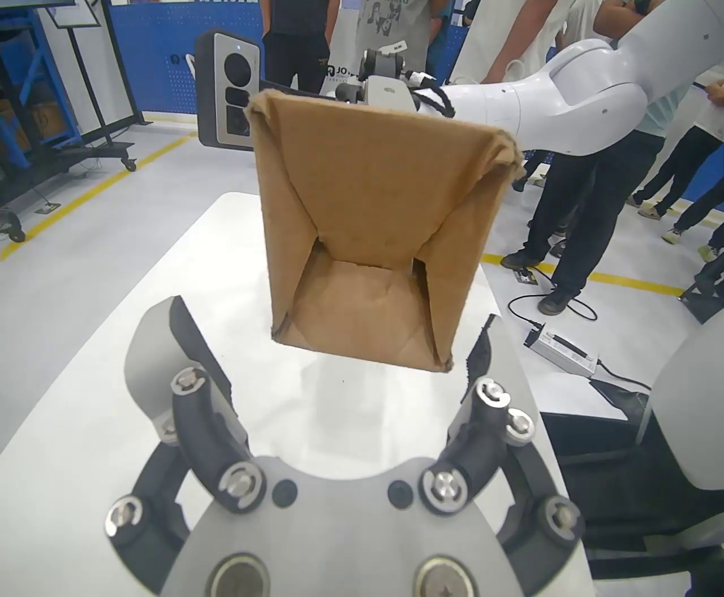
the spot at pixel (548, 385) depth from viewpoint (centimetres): 66.7
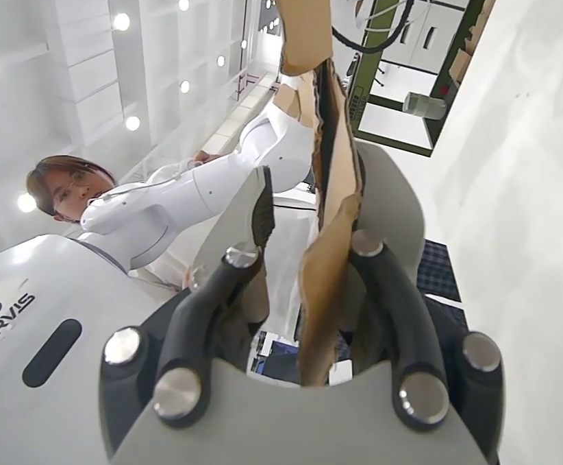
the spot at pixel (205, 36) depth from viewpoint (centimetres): 527.8
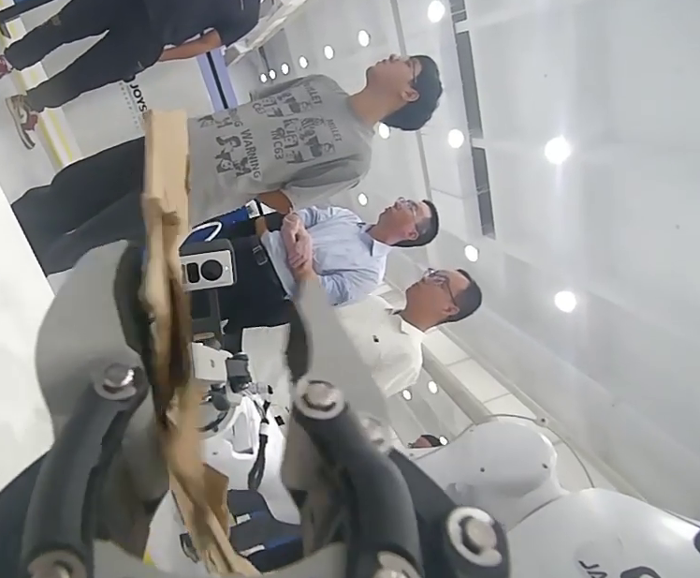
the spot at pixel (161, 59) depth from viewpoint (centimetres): 209.1
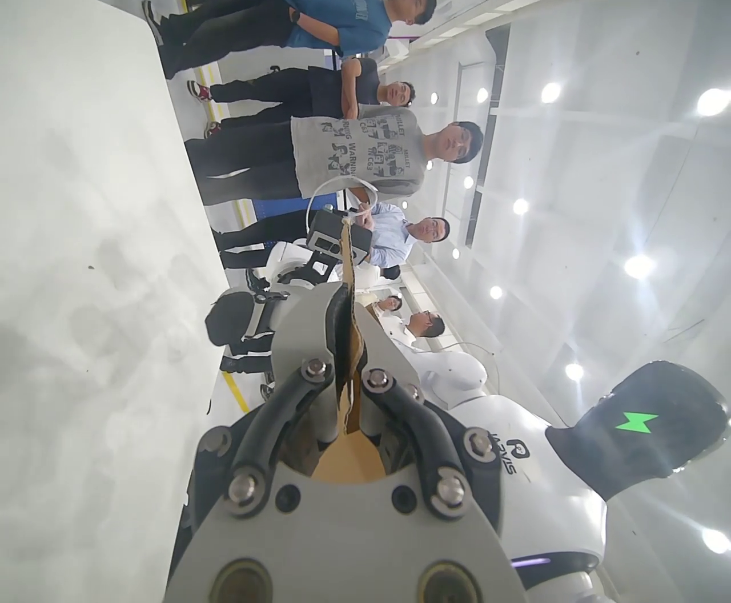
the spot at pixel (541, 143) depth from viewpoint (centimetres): 282.9
